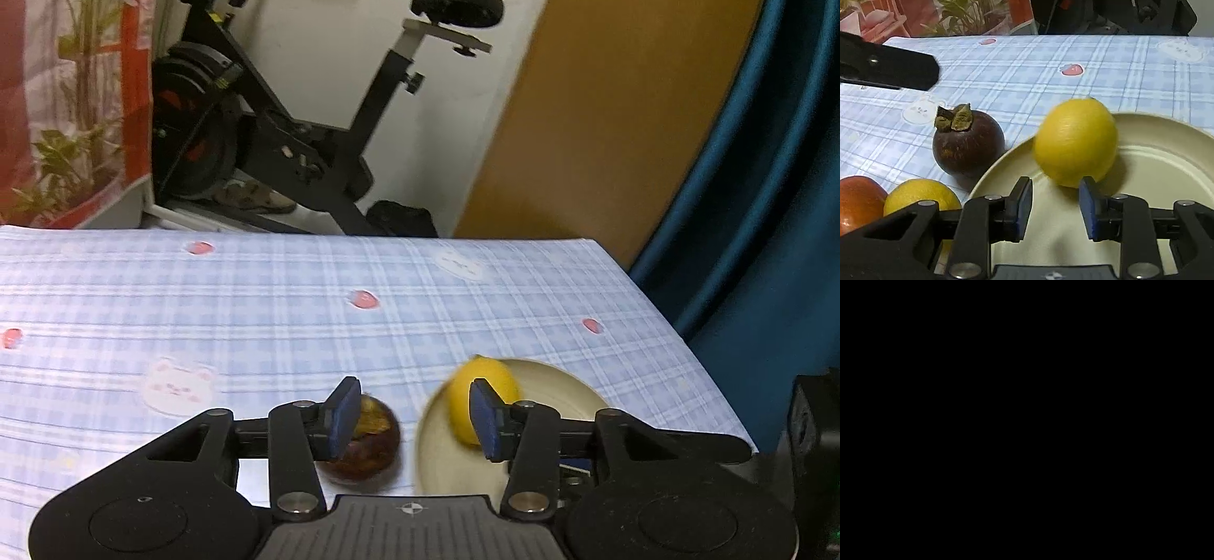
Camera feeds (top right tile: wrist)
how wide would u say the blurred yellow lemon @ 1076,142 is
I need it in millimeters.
It's about 57 mm across.
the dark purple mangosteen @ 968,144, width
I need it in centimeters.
5.9 cm or so.
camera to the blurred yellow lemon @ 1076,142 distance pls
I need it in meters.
It's 0.187 m away.
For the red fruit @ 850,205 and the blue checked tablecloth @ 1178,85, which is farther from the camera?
The blue checked tablecloth is the farther one.
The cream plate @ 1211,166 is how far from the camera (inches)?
Looks like 7.5 in.
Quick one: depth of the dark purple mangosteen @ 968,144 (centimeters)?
Roughly 22.0 cm from the viewpoint.
